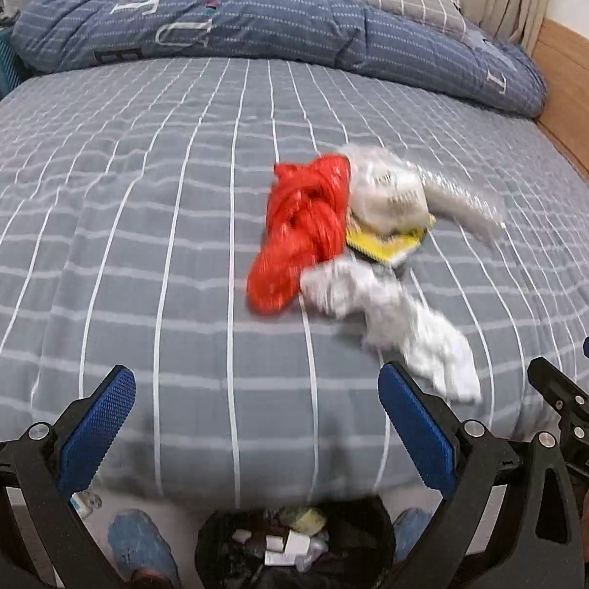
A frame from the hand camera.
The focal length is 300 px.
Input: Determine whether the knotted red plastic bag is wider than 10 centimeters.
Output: no
